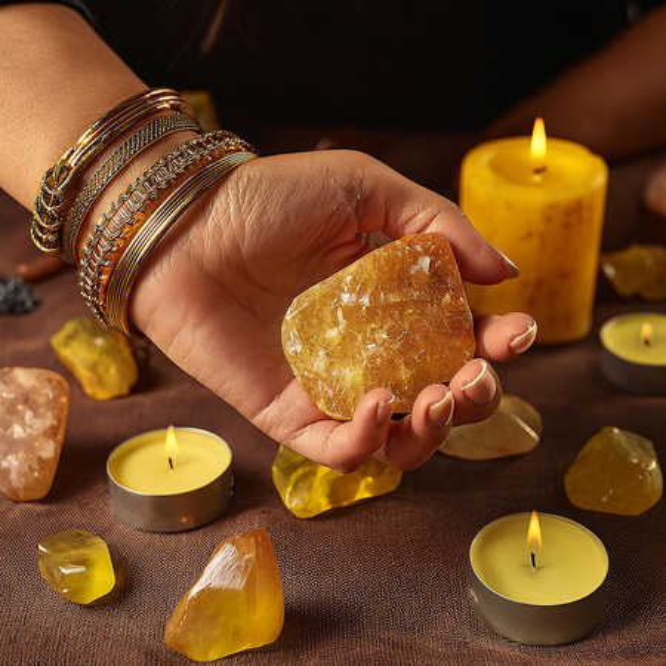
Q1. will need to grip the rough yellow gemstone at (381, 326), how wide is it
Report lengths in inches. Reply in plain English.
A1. The physical width of the rough yellow gemstone at (381, 326) comes out to 2.1 inches.

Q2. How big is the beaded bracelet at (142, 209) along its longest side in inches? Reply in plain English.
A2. The estimated length of the beaded bracelet at (142, 209) is 2.4 inches.

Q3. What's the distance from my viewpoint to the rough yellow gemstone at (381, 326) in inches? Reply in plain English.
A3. The rough yellow gemstone at (381, 326) has a depth from the camera of 14.1 inches.

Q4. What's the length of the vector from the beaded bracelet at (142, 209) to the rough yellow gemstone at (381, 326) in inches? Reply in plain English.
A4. distance from the beaded bracelet at (142, 209) to the rough yellow gemstone at (381, 326) is roughly 3.2 inches

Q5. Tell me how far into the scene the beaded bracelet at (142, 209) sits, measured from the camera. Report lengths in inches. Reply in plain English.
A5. The camera depth at the beaded bracelet at (142, 209) is 15.0 inches.

